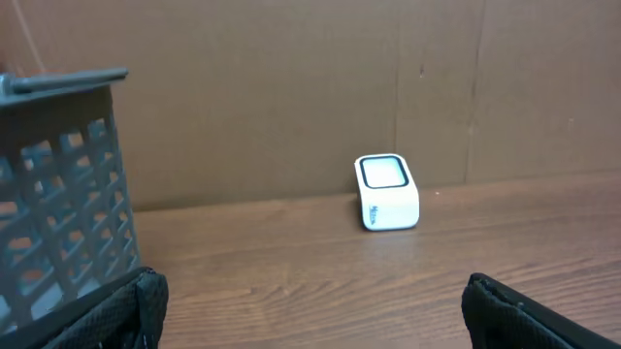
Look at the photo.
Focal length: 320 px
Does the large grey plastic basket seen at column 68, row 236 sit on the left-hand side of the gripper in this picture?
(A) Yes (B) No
(A)
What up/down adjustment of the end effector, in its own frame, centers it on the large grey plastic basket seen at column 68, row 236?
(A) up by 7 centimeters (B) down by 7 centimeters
(B)
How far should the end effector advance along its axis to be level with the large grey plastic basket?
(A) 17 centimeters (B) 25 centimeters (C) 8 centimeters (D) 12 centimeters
(D)
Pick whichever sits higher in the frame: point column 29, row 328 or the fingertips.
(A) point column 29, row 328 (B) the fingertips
(B)
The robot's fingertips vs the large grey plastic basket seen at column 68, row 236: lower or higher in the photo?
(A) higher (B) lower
(B)
